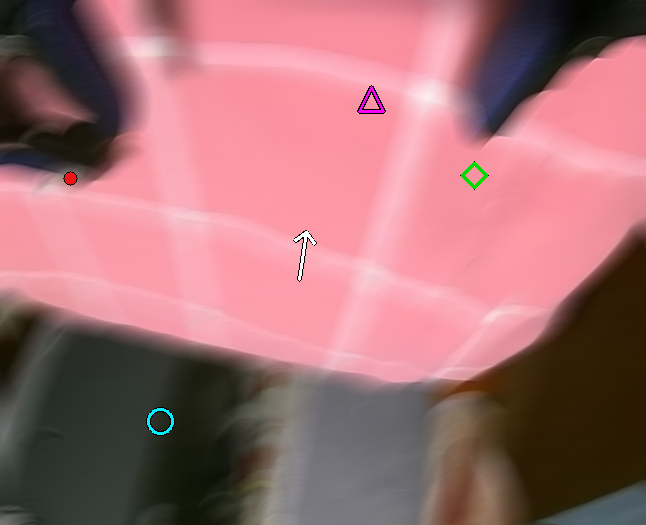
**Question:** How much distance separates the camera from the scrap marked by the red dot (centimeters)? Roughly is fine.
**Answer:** 16 cm

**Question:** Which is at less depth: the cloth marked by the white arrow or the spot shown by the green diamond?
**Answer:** the spot shown by the green diamond

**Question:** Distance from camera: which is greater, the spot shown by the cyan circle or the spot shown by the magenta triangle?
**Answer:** the spot shown by the cyan circle

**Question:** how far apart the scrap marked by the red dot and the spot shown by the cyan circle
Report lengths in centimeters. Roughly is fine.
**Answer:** 93 cm

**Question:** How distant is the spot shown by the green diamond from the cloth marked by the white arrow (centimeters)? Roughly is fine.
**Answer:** 9 cm

